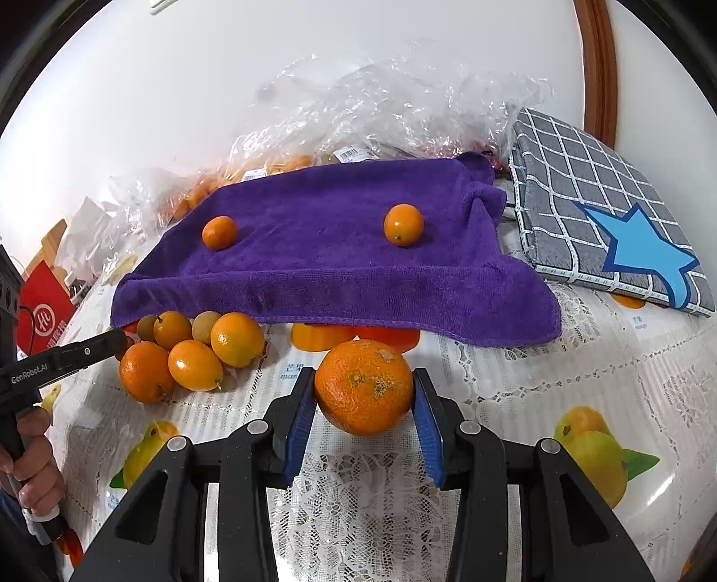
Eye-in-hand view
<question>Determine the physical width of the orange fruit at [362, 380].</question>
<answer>3.9 cm.</answer>
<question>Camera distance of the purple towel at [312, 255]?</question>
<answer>22.6 cm.</answer>
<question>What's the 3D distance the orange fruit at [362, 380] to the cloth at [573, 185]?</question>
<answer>30.7 cm.</answer>
